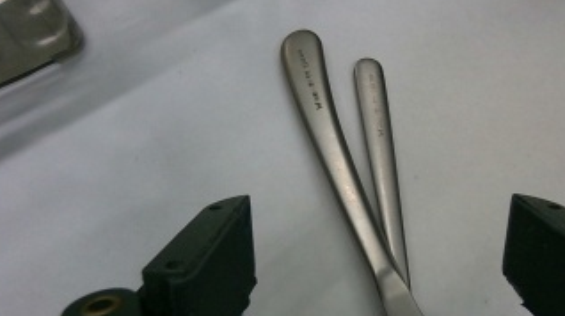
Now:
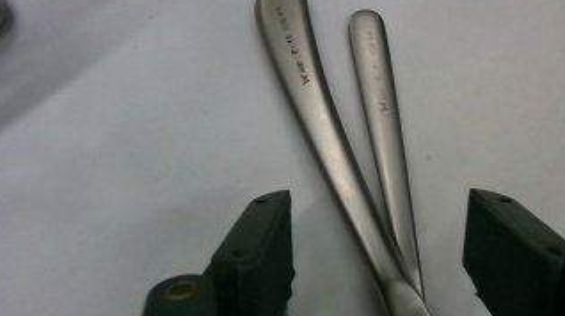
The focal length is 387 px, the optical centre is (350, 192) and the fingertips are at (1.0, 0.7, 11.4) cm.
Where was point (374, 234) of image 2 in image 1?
[370, 232]
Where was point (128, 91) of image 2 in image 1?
[171, 105]
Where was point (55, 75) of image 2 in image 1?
[112, 88]
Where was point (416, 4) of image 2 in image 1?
[409, 57]
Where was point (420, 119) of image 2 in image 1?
[410, 145]
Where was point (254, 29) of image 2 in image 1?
[279, 65]
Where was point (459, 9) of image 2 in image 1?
[443, 63]
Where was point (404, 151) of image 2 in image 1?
[396, 170]
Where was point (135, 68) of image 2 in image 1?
[178, 88]
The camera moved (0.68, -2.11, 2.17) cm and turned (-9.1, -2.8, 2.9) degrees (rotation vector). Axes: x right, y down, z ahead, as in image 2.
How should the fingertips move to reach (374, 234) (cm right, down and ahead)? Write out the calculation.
Match in image 1: (370, 232)
Lens distortion: small
Corrected for the turn = (370, 232) rotated by (9.1, 2.8, -2.9) degrees = (389, 169)
Shift in y = 169 − 234 = -65 px
Pixels from centre = 169 − 192 = -23 px
Depth = (focal length × move down − pixels from centre × move ahead) ÷ shift = (387 × (-2.11) − (-23) × 2.17) ÷ (-65) = (-816.57 − (-49.91)) ÷ (-65) = -766.66 ÷ (-65) = 11.8 cm
Right of the camera = (x − centre x) × depth ÷ focal length = (374 − 350) × 11.8 ÷ 387 = 0.7 cm
Down from the camera = (y − centre y) × depth ÷ focal length = (234 − 192) × 11.8 ÷ 387 = 1.3 cm
Offset = (right, down, depth) − fingertips = (0.7, 1.3, 11.8) − (1.0, 0.7, 11.4) = (-0.3, 0.6, 0.4) cm
Is that point where the fingertips would close? yes
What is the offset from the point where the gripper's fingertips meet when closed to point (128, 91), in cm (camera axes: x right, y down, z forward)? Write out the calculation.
Match in image 1: (171, 105)
Lens distortion: small
Corrected for the turn = (171, 105) rotated by (9.1, 2.8, -2.9) degrees = (180, 49)
Shift in x = 180 − 128 = 52 px
Pixels from centre = 180 − 350 = -170 px
Depth = (focal length × move right − pixels from centre × move ahead) ÷ shift = (387 × 0.68 − (-170) × 2.17) ÷ 52 = (263.16 − (-368.9)) ÷ 52 = 632.06 ÷ 52 = 12.2 cm
Right of the camera = (x − centre x) × depth ÷ focal length = (128 − 350) × 12.2 ÷ 387 = -7.0 cm
Down from the camera = (y − centre y) × depth ÷ focal length = (91 − 192) × 12.2 ÷ 387 = -3.2 cm
Offset = (right, down, depth) − fingertips = (-7.0, -3.2, 12.2) − (1.0, 0.7, 11.4) = (-8.0, -3.9, 0.8) cm
Is that point where the fingertips would close? no
